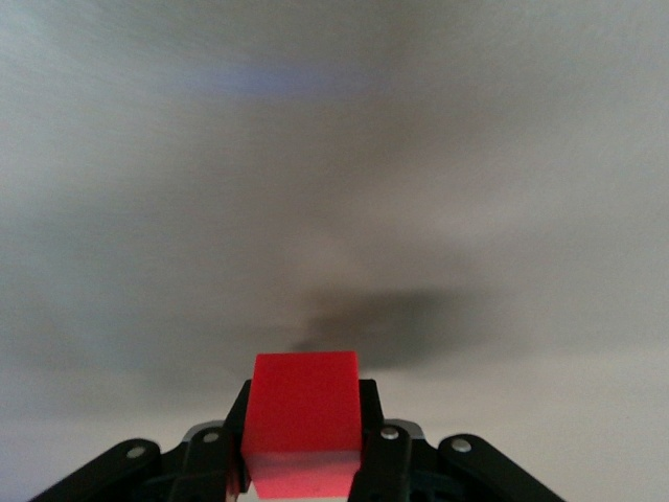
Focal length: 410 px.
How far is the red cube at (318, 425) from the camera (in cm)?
12.5
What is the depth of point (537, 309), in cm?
14.0
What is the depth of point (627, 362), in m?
0.151
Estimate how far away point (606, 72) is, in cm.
9.6
